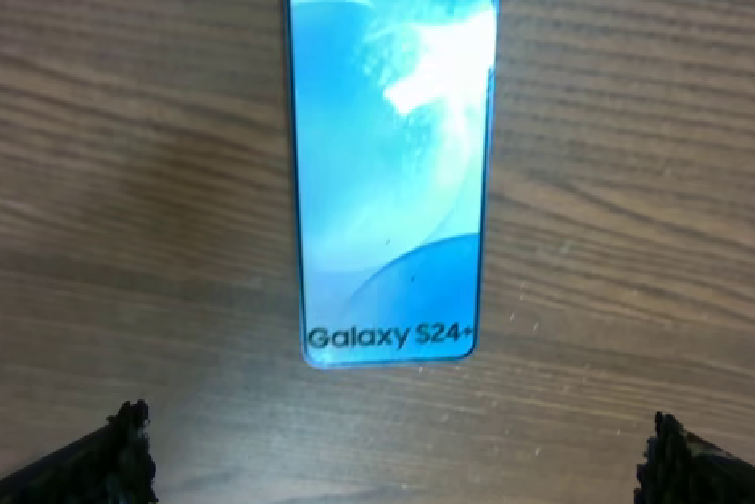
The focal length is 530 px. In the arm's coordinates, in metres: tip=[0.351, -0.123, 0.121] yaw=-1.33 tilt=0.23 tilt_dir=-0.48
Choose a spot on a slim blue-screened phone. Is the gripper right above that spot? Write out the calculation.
Slim blue-screened phone: pixel (390, 31)
Going straight down, the gripper lands at: (354, 264)
Gap right in the picture ≈ 0.013 m
Gap up in the picture ≈ 0.087 m
Picture right, in the arm's axes = (cos(yaw), sin(yaw)) = (cos(-1.33), sin(-1.33)) = (0.238, -0.971)
Picture up, in the arm's axes = (-sin(yaw), cos(yaw)) = (0.971, 0.238)
Move = gap right × picture right + gap up × picture up = 0.013 × (0.238, -0.971) + 0.087 × (0.971, 0.238) = (0.088, 0.008) m
New position = tip + move = (0.351, -0.123) + (0.088, 0.008) = (0.439, -0.115) m
Distance to move = √(0.088² + 0.008²) = 0.088 m
Lined up (within 0.02 m)? 0.088 ≥ 0.02, so no
